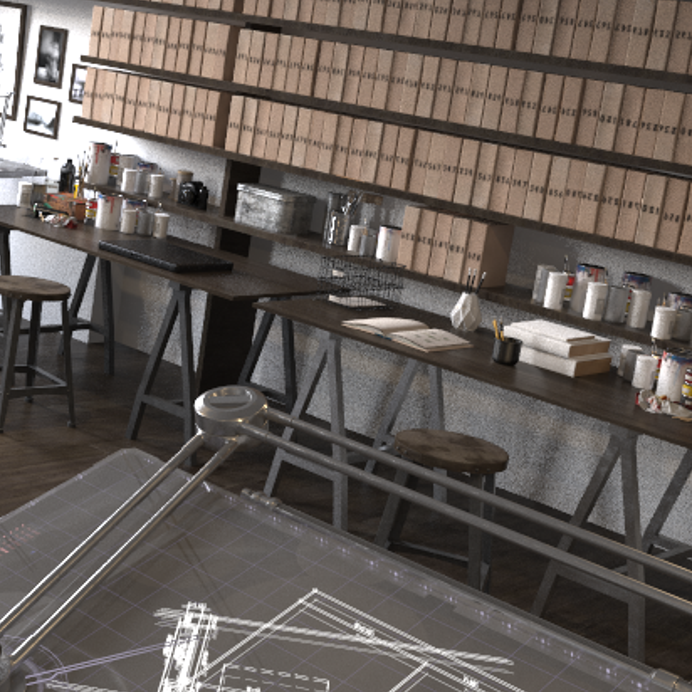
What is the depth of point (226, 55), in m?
6.03
